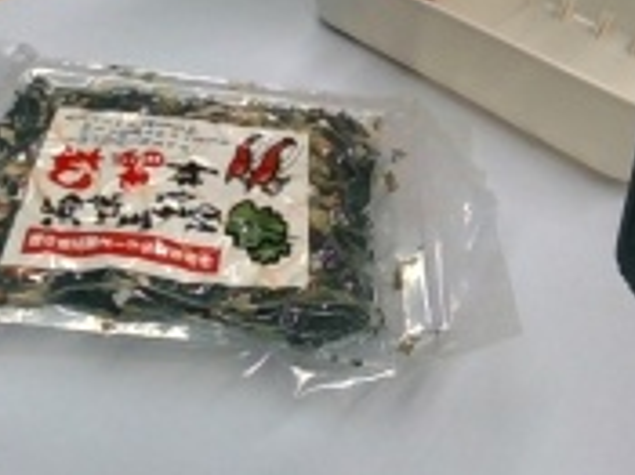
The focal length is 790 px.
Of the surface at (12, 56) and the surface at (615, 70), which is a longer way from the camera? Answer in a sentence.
When the surface at (12, 56) and the surface at (615, 70) are compared by camera distance, the farther is the surface at (615, 70).
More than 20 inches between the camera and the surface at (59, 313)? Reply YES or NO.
NO
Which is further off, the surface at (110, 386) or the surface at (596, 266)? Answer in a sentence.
In this photo, of the surface at (110, 386) and the surface at (596, 266), the more distant one is the surface at (596, 266).
